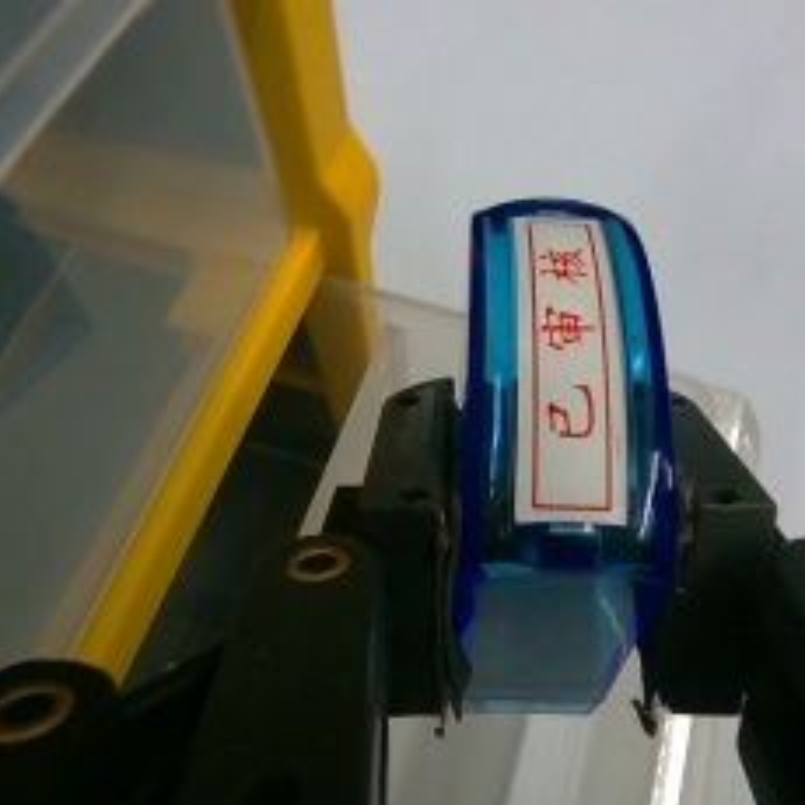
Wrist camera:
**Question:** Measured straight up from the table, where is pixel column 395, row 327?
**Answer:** 10.0 centimeters

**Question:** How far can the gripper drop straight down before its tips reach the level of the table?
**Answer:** 13.1 centimeters

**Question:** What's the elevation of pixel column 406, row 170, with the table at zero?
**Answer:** 0.0 centimeters

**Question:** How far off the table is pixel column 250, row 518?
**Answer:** 1.6 centimeters

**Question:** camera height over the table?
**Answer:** 23.5 centimeters

